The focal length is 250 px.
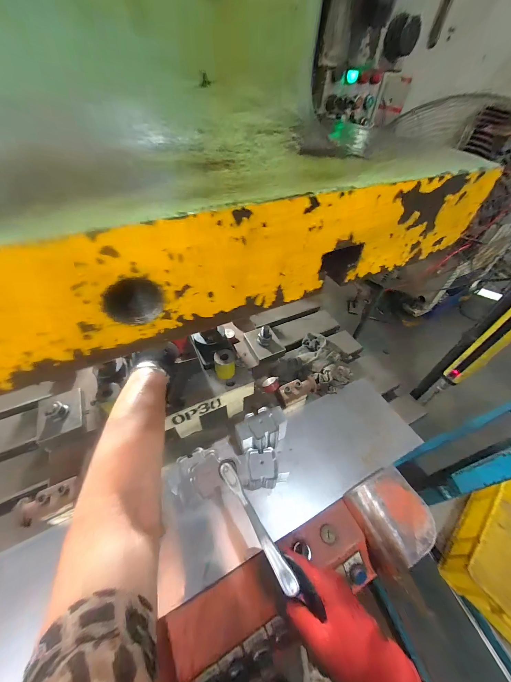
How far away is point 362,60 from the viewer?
1.166 ft

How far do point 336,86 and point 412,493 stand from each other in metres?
0.929

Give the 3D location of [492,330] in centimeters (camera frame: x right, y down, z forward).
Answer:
(43.0, -2.0, 44.8)

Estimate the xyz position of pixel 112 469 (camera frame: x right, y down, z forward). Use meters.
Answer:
(-0.140, 0.126, 0.242)

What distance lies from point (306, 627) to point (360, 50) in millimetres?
712

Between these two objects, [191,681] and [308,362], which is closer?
[191,681]

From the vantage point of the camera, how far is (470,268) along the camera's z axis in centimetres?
194.0

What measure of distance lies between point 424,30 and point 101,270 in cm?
242.4

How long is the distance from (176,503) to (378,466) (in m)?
0.417

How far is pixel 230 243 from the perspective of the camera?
0.139 meters

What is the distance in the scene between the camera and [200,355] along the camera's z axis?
52.9cm

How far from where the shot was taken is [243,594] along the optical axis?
0.397 metres

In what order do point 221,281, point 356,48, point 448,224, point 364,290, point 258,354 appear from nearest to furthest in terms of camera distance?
point 221,281
point 448,224
point 356,48
point 258,354
point 364,290

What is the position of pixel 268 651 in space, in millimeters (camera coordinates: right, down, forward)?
(20, 473, 376)

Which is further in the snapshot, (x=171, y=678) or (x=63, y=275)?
(x=171, y=678)

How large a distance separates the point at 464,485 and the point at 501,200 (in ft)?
5.880

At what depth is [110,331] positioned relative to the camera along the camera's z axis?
0.144 meters

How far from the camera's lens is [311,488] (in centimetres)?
51.6

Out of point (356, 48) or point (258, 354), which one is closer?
point (356, 48)

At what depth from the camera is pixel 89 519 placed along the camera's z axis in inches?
8.16

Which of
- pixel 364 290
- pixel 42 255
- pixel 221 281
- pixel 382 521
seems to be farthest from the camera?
pixel 364 290

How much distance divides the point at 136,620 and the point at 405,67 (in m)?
2.685

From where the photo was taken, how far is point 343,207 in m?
0.159
